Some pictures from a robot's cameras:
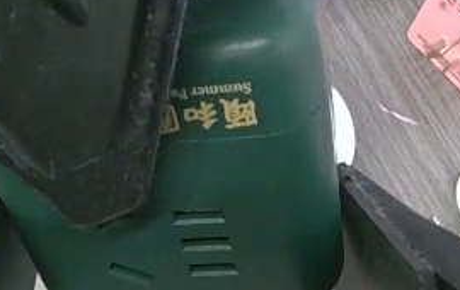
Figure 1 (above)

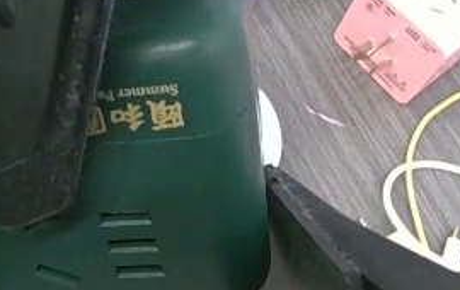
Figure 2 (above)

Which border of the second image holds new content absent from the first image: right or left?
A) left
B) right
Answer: B) right
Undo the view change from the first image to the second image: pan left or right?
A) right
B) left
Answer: B) left
